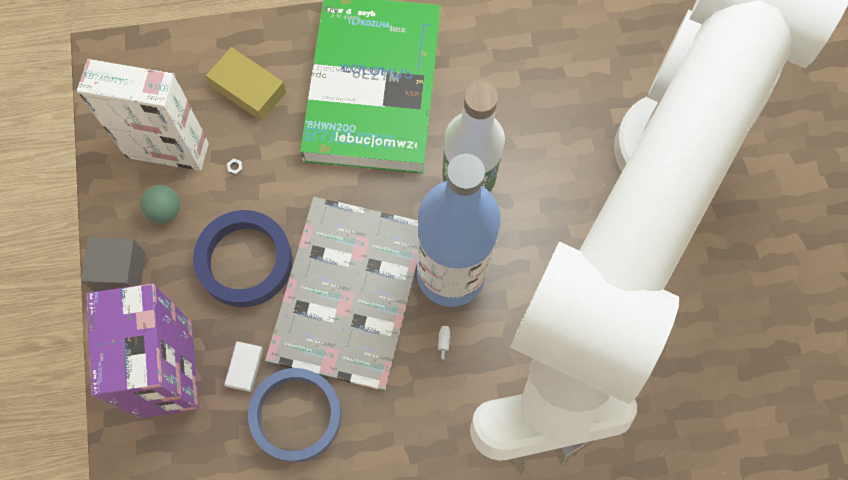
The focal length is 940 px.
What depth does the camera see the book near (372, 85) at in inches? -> 42.4 in
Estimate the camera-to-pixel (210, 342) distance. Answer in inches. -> 39.9 in
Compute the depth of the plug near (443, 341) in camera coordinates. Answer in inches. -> 39.6 in
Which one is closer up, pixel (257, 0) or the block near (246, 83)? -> the block near (246, 83)
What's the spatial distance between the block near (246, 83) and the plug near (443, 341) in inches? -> 14.7 in
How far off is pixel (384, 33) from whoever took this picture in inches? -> 43.2 in
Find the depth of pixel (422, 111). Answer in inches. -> 42.0 in
